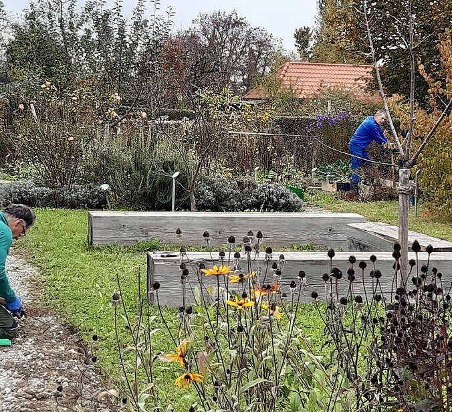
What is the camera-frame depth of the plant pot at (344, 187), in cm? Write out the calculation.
Edges: (336, 186), (351, 187)
True size parallel to the image plane ≈ 30.2 cm
Size in the image = √((351 - 336)² + (187 - 186)²) = 15 px
Focal length ≈ 600 px
Distance from the camera = focal length · true size / size in the image = 600 · 30.2 / 15 = 1208.0 cm
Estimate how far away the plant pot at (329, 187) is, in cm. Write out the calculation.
Edges: (321, 186), (336, 186)
True size parallel to the image plane ≈ 32.3 cm
Size in the image = 336 - 321 = 15 px
Distance from the camera = focal length · true size / size in the image = 600 · 32.3 / 15 = 1292.0 cm
